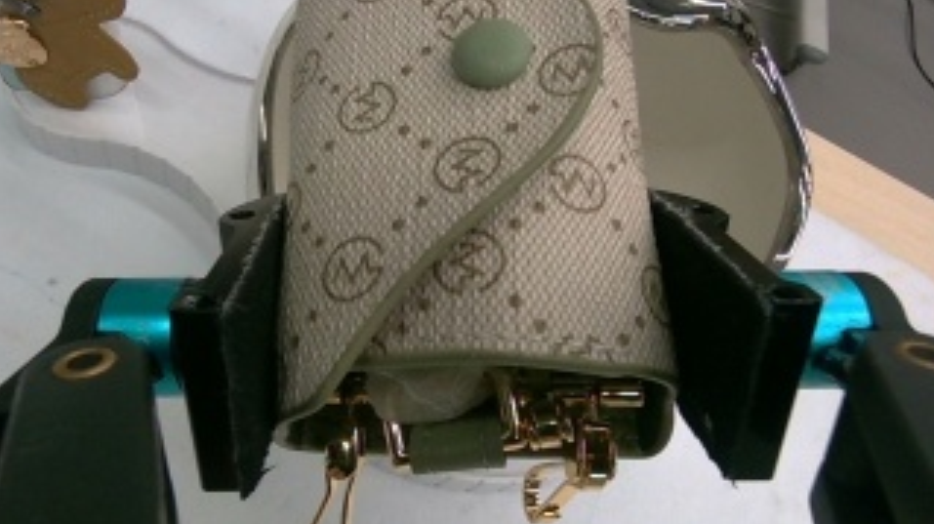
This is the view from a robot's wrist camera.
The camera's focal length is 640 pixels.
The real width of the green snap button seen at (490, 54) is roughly eleven millimetres.
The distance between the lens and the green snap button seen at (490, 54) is ninety-three millimetres.
